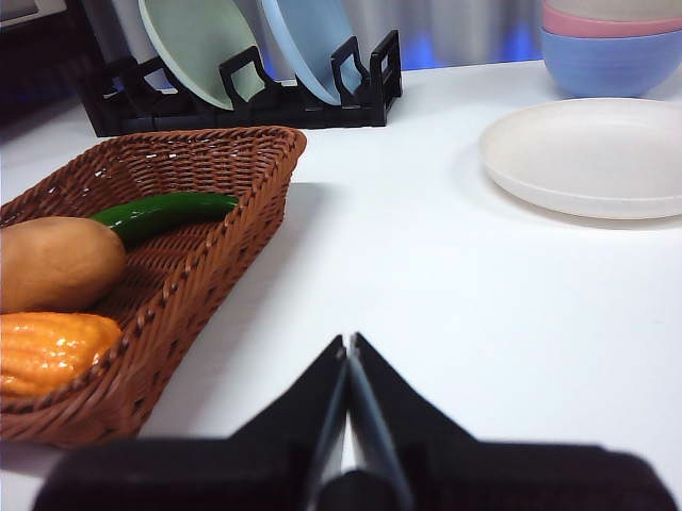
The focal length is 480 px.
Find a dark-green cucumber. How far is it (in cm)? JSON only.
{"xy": [141, 218], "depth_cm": 36.2}
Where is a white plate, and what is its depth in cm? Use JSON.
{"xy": [595, 157], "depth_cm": 41.9}
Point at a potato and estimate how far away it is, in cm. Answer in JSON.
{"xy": [62, 261], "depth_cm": 27.2}
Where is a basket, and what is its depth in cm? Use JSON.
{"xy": [181, 274], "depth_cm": 24.6}
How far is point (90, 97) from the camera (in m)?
0.652
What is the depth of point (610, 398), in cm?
22.8
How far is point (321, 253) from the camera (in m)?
0.366
